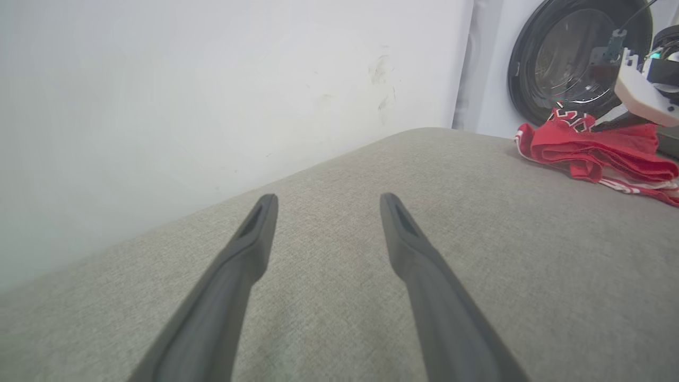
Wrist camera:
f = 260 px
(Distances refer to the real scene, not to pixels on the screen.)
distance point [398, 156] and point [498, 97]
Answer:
About 862 mm.
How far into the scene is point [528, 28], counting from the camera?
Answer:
About 885 mm.
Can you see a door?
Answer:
Yes.
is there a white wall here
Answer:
Yes.
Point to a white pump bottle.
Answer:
I don't see a white pump bottle.
